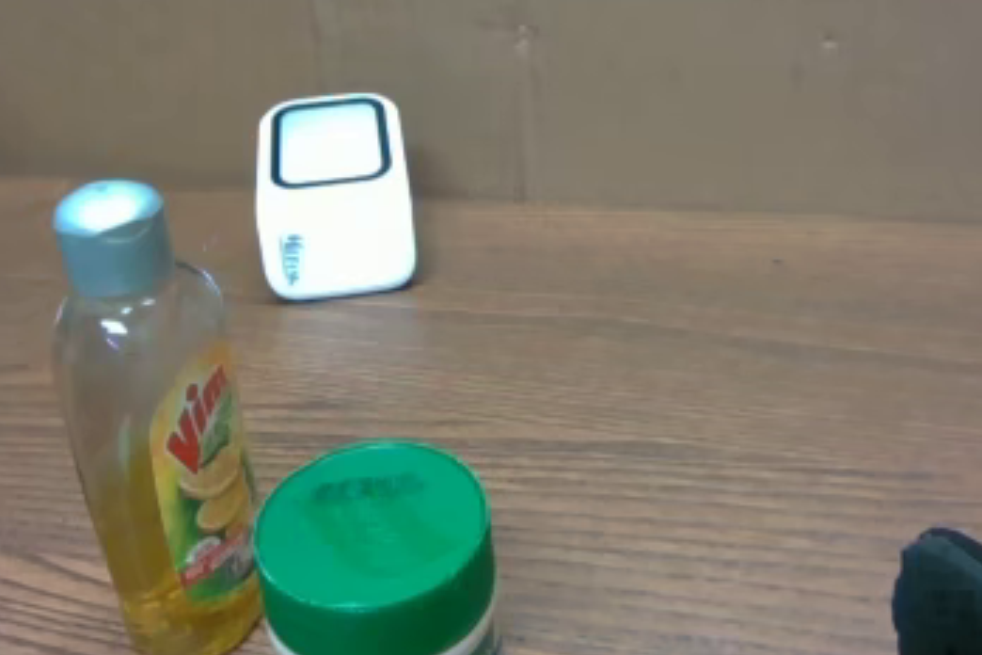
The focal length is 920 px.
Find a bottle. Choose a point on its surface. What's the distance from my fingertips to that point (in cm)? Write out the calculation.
Where the fingertips would meet: pixel (457, 571), depth ≈ 9.5 cm
Bottle: pixel (145, 379), depth ≈ 27.1 cm
Ahead = object depth - fingertip depth = 27.1 - 9.5 = 17.6 cm
Right of the fingertips ≈ -9.3 cm
Down from the fingertips ≈ 0.8 cm
Distance = sqrt(ahead^2 + right^2 + down^2) = sqrt(17.6^2 + (-9.3)^2 + 0.8^2) = 19.9 cm
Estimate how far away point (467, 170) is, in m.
0.666
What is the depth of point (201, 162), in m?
0.742
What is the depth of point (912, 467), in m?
0.374
